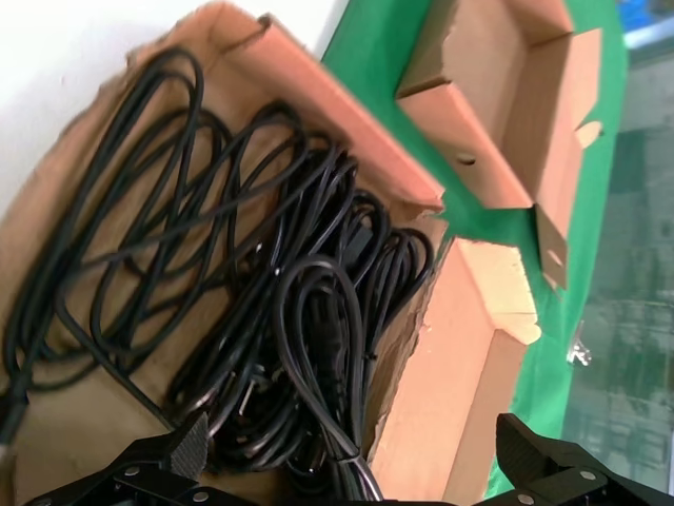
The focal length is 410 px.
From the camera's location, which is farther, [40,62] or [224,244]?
[224,244]

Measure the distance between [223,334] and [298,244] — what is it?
68 mm

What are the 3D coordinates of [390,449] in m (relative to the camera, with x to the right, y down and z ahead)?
(0.039, 0.149, 0.315)

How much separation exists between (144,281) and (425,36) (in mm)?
304

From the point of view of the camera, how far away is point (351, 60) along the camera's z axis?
12.45 inches

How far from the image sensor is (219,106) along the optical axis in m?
0.244

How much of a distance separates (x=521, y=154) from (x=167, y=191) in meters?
0.377

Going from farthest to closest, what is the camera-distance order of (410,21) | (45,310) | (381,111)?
(410,21), (381,111), (45,310)

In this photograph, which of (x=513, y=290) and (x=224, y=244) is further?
(x=513, y=290)

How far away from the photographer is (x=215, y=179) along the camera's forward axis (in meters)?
0.241

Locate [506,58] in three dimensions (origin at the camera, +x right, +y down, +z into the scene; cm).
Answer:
(19.5, -22.9, 47.8)

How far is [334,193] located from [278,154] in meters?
0.044

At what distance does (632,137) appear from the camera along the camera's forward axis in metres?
3.312

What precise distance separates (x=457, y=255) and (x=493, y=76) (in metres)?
0.233

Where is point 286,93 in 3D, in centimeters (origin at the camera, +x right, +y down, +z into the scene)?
(-3.2, -9.9, 25.3)

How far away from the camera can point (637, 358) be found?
10.620ft

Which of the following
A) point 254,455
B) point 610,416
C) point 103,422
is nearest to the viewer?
point 103,422

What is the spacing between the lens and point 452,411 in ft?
1.290

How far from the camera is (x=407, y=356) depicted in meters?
0.301

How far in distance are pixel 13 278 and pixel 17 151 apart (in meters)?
0.060

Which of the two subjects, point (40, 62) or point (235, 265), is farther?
point (235, 265)

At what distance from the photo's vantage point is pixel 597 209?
0.693 metres

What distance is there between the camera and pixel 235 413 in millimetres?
229
